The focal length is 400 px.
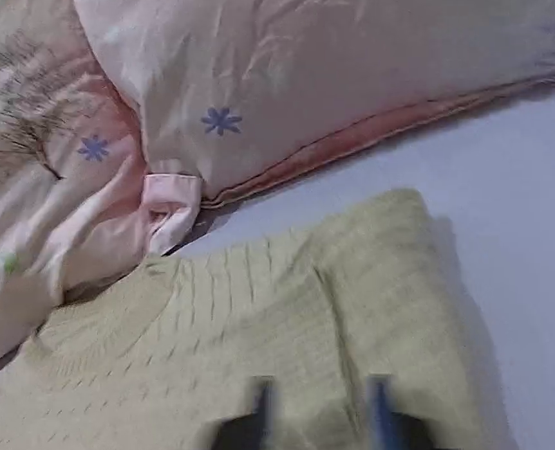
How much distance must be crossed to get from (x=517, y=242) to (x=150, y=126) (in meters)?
0.246

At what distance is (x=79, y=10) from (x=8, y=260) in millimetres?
223

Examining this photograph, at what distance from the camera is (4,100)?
0.263 meters

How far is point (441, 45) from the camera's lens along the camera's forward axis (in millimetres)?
222

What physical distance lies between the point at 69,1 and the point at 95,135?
12.8 cm

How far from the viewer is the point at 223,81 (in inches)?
9.54

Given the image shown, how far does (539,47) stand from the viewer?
0.709 feet

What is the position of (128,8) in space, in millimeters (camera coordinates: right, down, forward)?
(-102, -150, 226)

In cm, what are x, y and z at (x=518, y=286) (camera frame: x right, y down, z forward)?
(10.7, 2.4, 15.2)

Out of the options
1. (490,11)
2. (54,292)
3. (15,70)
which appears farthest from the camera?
(54,292)

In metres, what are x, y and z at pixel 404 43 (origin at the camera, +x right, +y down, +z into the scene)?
(0.075, -0.118, 0.223)

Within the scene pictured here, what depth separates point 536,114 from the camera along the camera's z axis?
0.749ft

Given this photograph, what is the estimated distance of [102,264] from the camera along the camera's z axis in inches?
12.51

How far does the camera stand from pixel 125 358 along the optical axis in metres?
0.253

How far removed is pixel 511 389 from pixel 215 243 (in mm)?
222

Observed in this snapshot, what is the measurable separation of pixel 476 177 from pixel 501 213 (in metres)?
0.036

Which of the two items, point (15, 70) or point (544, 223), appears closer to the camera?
point (544, 223)

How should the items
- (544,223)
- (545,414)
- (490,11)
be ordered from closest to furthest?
(545,414) < (544,223) < (490,11)

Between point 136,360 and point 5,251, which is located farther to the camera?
point 5,251

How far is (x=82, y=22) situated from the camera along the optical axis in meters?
0.256

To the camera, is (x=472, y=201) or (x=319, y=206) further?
(x=319, y=206)

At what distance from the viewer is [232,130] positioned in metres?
0.266

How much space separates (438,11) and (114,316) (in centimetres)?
31.8
